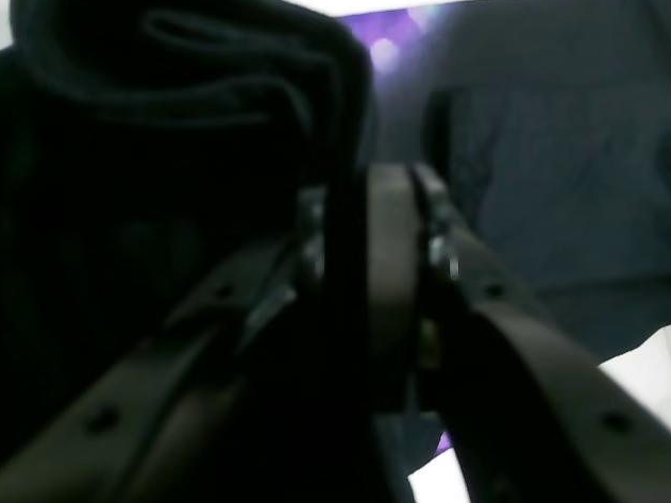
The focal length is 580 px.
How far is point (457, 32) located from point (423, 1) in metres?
0.019

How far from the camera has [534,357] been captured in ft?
0.232

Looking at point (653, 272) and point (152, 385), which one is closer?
point (152, 385)

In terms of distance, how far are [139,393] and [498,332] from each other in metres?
0.045

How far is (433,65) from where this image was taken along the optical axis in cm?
23.1

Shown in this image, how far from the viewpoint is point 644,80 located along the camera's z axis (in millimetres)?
278

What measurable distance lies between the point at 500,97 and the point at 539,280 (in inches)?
3.15

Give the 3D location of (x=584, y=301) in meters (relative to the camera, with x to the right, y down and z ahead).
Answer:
(0.111, 0.022, 0.255)

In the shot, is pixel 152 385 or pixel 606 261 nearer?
pixel 152 385

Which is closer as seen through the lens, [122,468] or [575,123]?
[122,468]

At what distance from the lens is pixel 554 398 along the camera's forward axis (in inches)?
2.53

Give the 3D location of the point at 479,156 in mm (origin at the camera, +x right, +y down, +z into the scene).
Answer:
(59, -39, 233)

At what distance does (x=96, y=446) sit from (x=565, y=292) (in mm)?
226

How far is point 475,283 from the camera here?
86 millimetres

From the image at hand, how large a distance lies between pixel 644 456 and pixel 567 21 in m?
0.252

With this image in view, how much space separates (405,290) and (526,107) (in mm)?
180

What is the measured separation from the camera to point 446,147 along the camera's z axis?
228 millimetres

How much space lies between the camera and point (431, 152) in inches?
8.99

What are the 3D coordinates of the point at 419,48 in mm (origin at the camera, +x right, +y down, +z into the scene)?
(35, -83, 229)

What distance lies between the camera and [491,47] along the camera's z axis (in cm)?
24.3

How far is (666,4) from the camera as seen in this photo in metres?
0.281
